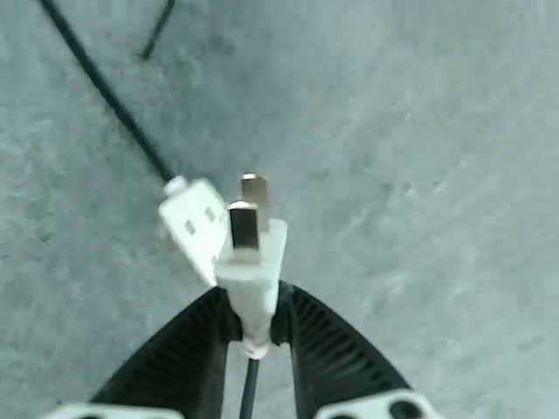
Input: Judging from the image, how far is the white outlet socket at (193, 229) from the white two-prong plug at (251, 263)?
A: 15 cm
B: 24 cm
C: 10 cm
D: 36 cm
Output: C
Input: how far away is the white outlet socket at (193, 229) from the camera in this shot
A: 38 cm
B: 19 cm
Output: B
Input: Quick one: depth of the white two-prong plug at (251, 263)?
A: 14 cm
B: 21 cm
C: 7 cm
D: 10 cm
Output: D
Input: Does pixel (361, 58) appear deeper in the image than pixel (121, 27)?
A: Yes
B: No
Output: A
